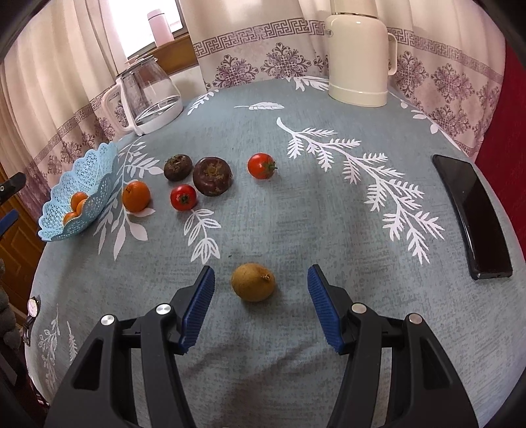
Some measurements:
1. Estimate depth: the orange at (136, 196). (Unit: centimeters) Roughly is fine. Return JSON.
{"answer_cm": 21}
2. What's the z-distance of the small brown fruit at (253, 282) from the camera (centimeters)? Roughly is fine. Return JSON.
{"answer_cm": 12}
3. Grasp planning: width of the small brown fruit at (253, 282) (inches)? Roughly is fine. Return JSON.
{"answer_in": 1}
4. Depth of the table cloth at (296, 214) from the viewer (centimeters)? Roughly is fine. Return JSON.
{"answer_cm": 18}
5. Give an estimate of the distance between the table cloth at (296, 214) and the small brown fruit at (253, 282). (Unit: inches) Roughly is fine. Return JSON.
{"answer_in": 3}
